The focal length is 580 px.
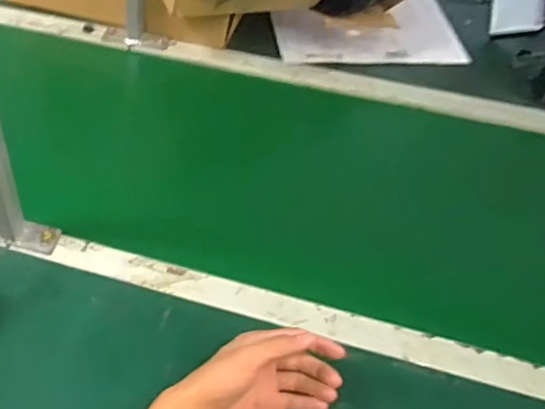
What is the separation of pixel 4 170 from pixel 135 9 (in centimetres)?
40.8

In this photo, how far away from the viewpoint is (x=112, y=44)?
2.993 ft

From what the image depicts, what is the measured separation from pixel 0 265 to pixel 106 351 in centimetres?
16.0

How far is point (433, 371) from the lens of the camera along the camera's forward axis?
0.62m

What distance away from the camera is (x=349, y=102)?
0.90m

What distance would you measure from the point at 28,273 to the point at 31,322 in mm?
58

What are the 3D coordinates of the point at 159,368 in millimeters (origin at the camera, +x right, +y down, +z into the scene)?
(-114, 165, 569)

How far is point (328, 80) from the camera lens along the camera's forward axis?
93.3cm

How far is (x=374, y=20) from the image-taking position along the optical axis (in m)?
0.93

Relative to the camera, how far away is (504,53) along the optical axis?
3.398 feet

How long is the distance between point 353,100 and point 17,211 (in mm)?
510

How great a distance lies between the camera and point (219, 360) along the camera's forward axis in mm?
502

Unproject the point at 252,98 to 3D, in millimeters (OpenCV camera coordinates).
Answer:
(-40, -167, 957)

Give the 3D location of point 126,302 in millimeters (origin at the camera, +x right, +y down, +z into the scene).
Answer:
(-155, 104, 593)

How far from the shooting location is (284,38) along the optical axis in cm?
95.7

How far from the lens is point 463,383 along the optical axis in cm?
62.4
